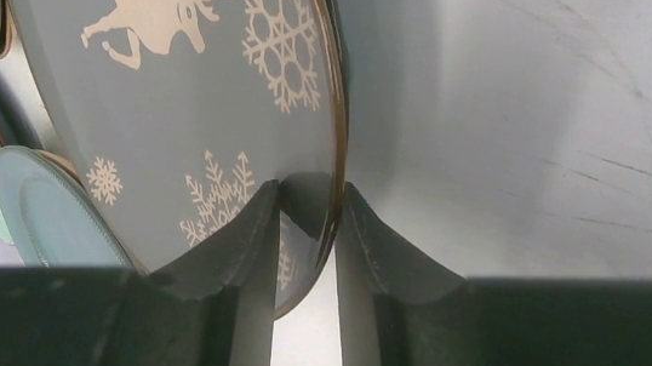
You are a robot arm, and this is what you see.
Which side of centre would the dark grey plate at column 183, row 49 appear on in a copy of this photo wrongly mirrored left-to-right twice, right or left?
left
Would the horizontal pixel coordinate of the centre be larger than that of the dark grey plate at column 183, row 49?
yes
